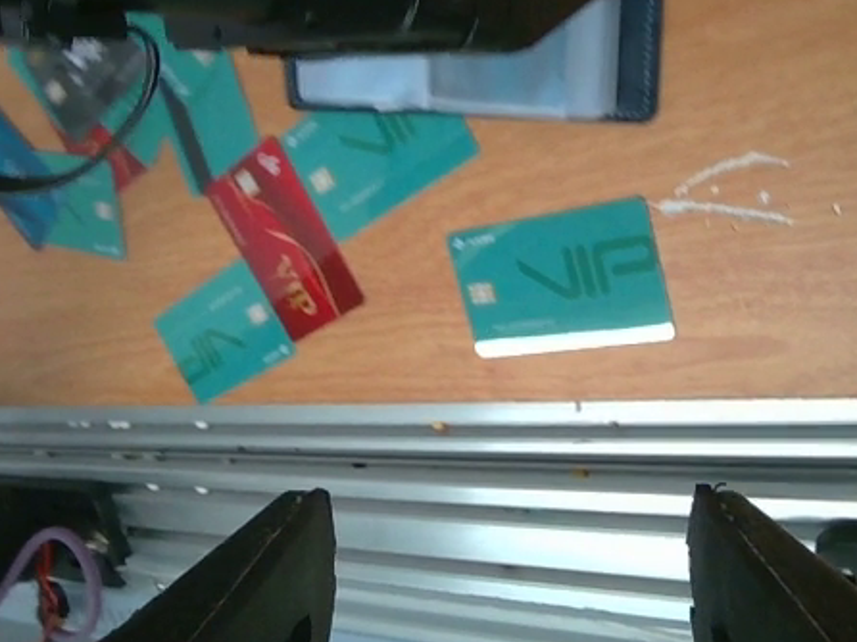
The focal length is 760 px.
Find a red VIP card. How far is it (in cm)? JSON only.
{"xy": [285, 262], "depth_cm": 35.1}
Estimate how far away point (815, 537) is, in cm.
27.4
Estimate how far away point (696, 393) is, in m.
0.280
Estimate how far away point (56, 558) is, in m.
0.485
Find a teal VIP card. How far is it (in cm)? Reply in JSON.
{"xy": [569, 277], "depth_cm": 29.0}
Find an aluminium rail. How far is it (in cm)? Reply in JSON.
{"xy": [569, 462], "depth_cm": 31.8}
